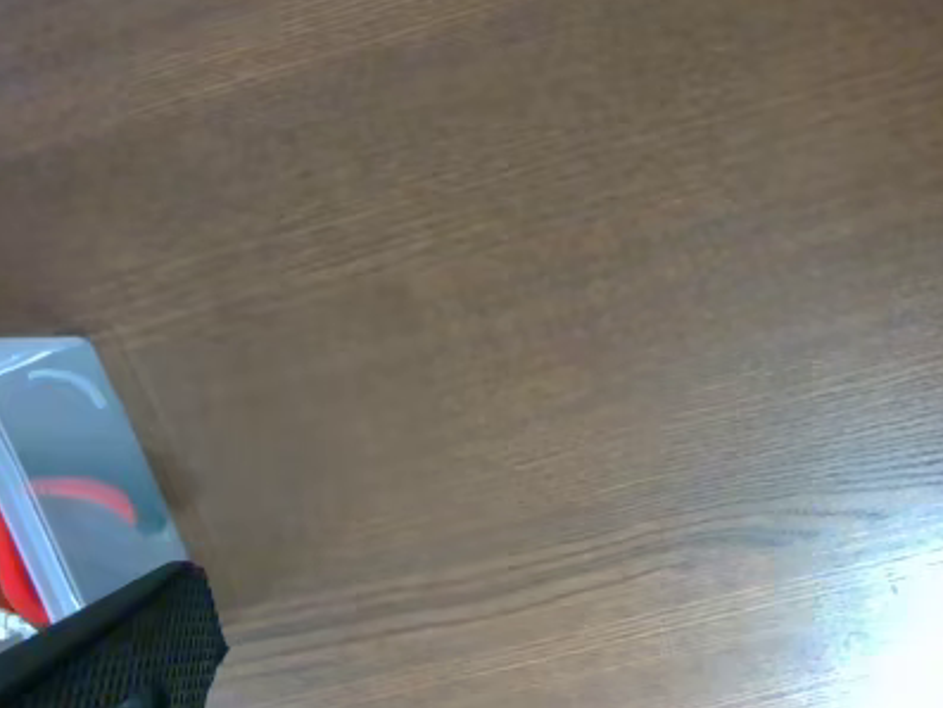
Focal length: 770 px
remaining stroke from fingertips to the container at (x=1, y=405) - 0.17 meters
the container left or right of hand - left
